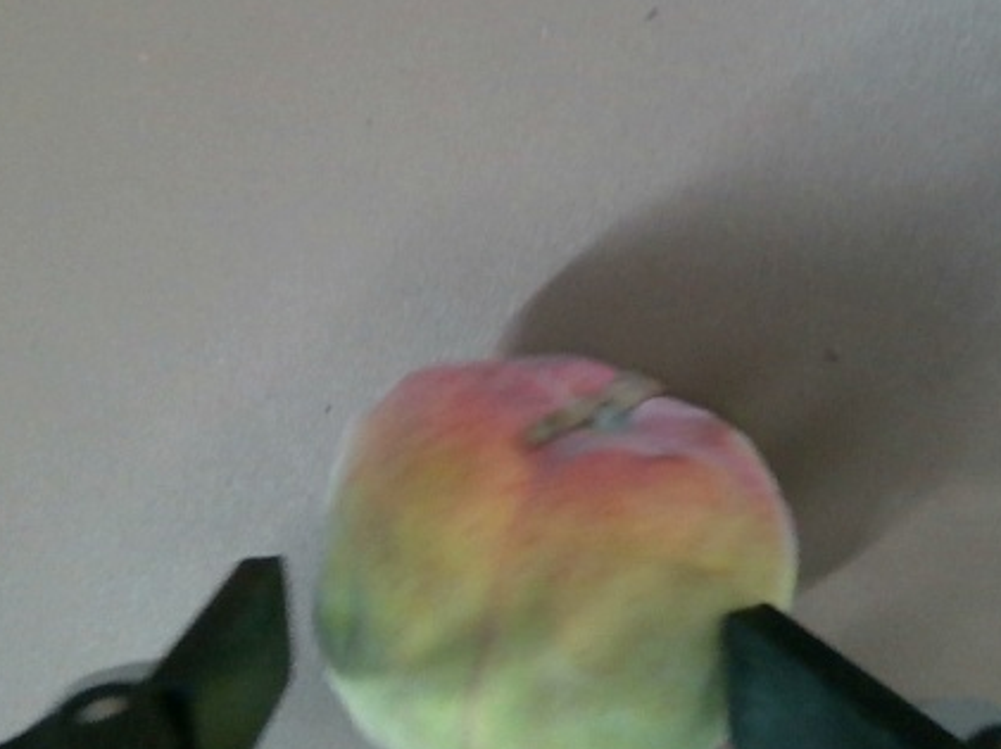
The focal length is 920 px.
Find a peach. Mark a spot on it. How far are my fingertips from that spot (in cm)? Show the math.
Where the fingertips would meet: at (520, 586), depth ≈ 16.4 cm
Peach: at (552, 526), depth ≈ 12.7 cm
Ahead = object depth - fingertip depth = 12.7 - 16.4 = -3.7 cm
Right of the fingertips ≈ 0.7 cm
Down from the fingertips ≈ -2.2 cm
Total distance = √(ahead² + right² + down²) = √((-3.7)² + 0.7² + (-2.2)²) = 4.4 cm
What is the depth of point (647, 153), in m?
0.179
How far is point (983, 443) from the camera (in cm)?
17.0
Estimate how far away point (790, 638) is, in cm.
12.4
